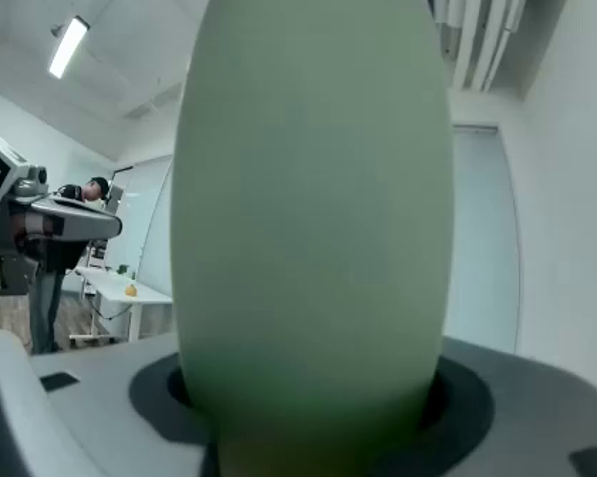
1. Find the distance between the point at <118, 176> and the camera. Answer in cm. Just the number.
297.0
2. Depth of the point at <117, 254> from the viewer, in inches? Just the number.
92.1
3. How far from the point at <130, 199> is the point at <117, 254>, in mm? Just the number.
776
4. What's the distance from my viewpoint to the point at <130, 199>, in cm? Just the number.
253.9
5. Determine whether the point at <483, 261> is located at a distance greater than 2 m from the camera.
No
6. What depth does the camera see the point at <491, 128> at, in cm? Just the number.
108.9
